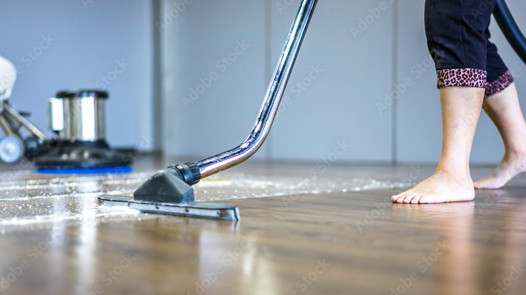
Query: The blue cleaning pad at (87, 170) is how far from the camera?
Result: Approximately 3.70 m.
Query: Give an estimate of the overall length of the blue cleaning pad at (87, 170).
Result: Estimated 0.42 m.
